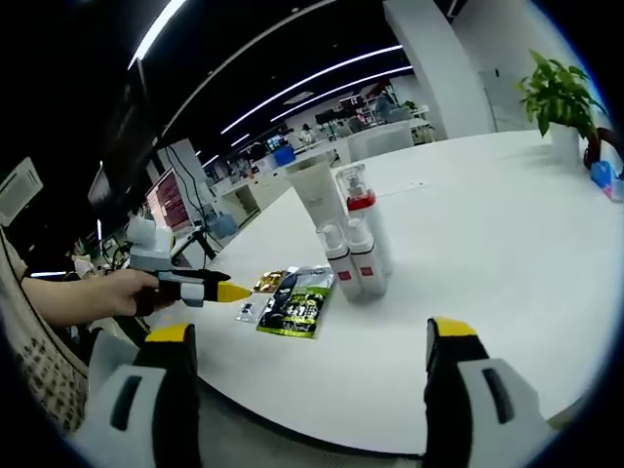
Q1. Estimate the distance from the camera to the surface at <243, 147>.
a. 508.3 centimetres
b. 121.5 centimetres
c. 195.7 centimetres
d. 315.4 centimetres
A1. a. 508.3 centimetres

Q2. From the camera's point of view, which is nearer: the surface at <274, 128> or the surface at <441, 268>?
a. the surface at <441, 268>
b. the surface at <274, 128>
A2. a. the surface at <441, 268>

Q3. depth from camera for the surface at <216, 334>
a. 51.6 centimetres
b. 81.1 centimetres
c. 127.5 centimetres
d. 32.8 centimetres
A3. d. 32.8 centimetres

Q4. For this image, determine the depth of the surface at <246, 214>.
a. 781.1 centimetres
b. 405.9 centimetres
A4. b. 405.9 centimetres

